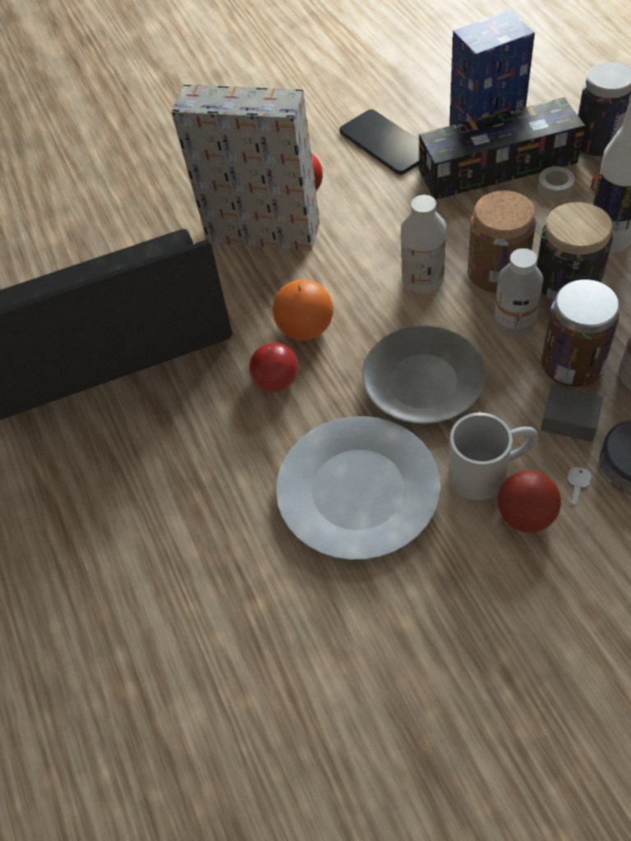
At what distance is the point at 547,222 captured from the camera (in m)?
1.061

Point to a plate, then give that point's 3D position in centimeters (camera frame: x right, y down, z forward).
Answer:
[423, 374], at (13.4, -5.8, 107.4)

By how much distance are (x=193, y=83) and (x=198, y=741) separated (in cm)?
108.2

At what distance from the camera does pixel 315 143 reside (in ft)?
4.419

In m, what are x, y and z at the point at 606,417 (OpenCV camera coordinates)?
(0.343, -0.003, 1.018)

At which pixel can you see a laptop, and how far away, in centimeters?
[108,319], 100.3 centimeters

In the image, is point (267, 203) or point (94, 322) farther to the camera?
point (267, 203)

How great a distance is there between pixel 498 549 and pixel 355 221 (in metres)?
0.542

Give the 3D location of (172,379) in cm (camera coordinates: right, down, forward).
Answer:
(-18.5, -5.3, 111.3)

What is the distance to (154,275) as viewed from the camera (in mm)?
963

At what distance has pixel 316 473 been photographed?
100.9cm

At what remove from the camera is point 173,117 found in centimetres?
106.9

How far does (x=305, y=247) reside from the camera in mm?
1213

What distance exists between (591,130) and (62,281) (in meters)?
0.780

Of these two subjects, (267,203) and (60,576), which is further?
(267,203)

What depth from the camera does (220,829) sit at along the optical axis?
0.808m

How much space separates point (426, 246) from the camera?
3.552 ft

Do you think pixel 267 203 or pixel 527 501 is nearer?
pixel 527 501

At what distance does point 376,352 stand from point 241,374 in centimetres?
17.4
